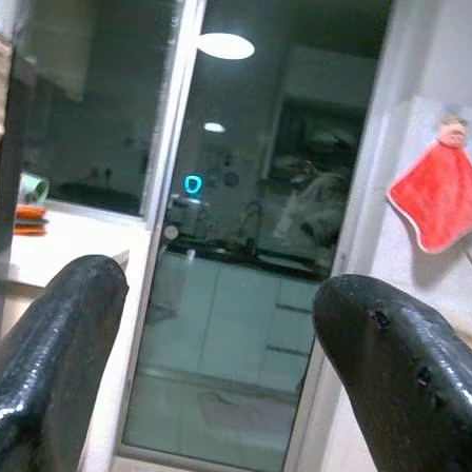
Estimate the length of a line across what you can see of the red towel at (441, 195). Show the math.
Physical size ≈ 20.8 cm
Endpoints: (417, 160), (466, 233)
Size in pixels = √((466 - 417)² + (233 - 160)²) = 88 px
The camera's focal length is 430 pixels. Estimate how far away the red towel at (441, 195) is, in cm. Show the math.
Depth = focal length · physical size / size in pixels = 430 · 20.8 / 88 = 101.6 cm
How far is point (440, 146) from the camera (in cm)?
101.5
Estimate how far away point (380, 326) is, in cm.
7.4
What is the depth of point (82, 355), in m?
0.07
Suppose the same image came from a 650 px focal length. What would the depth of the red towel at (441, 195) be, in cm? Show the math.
Depth = focal length · physical size / size in pixels = 650 · 20.8 / 88 = 153.6 cm
